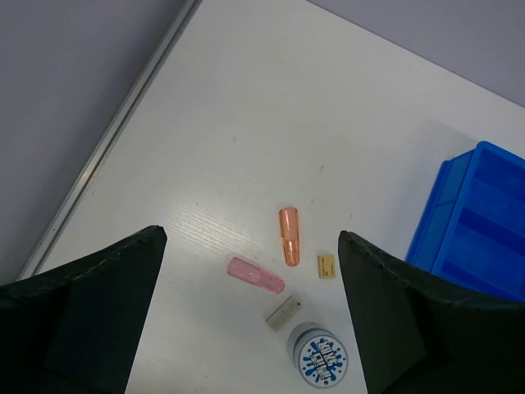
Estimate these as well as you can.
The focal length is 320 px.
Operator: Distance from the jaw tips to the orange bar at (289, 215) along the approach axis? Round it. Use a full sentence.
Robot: The forward distance from the fingertips along the gripper's axis to the orange bar at (289, 215) is 20 centimetres.
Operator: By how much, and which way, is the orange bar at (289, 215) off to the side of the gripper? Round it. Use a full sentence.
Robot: Lining my fingers up with the orange bar at (289, 215) takes a sideways move of 4 centimetres right.
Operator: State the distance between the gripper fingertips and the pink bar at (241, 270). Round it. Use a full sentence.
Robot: The pink bar at (241, 270) sits 31 centimetres from the gripper's fingertips.
